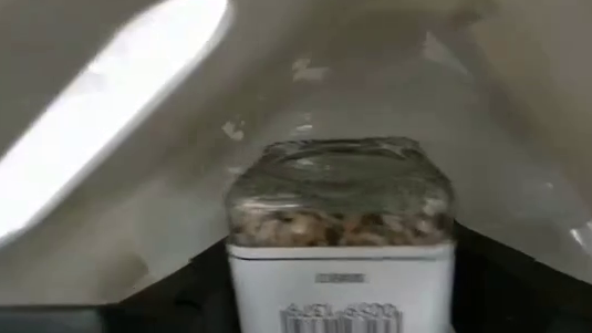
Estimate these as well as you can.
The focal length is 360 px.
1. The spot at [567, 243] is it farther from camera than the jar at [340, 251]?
yes
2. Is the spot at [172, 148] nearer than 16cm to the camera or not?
yes
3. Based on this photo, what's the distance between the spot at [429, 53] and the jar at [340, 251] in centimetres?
My estimate is 5.2cm.
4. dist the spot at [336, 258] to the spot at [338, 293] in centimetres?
roughly 0.7cm
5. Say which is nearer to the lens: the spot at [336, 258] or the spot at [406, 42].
Closer: the spot at [336, 258]
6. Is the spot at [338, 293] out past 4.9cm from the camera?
yes
